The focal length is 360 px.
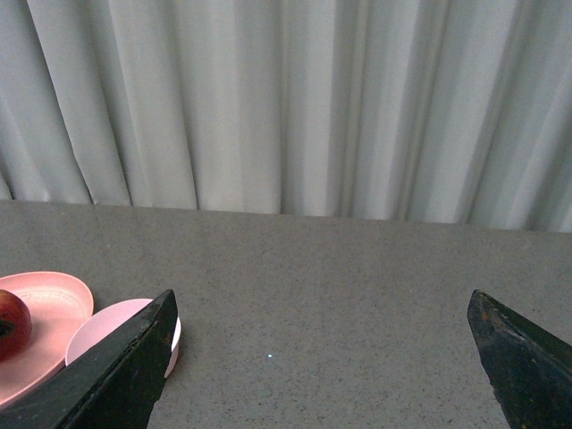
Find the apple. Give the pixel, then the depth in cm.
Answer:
(12,324), 39.9 cm

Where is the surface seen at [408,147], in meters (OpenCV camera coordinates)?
(0.231, -0.134, 0.670)

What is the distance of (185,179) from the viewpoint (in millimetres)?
714

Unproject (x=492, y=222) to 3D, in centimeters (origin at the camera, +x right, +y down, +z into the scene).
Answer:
(41.7, 0.8, 71.4)

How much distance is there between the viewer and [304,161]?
0.686 m

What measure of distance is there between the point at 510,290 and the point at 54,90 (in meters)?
0.849

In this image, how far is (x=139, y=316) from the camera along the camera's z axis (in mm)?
85

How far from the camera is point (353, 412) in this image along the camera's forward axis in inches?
14.54

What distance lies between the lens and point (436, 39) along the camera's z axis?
22.90 inches

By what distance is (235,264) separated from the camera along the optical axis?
1.931 feet

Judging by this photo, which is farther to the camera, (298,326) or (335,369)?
(298,326)

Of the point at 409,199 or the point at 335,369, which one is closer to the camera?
the point at 335,369

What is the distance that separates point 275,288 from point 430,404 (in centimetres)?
25.1

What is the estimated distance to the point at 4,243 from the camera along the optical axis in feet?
2.111

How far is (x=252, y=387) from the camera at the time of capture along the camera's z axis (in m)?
0.395

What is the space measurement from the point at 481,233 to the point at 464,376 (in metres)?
0.347

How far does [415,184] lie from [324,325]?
1.268 feet
